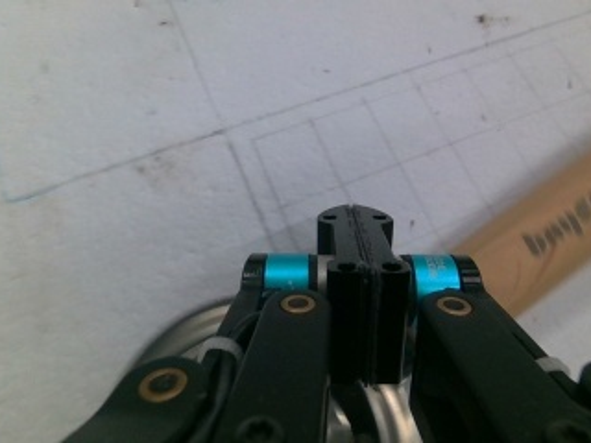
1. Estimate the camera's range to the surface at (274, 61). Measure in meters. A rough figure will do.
0.14 meters
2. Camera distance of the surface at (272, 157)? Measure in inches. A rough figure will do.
5 inches
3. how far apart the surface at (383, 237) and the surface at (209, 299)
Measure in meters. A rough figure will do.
0.05 meters
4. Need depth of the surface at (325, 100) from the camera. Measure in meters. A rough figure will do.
0.13 meters
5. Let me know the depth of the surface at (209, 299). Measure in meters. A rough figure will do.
0.11 meters
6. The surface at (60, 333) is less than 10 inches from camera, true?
yes
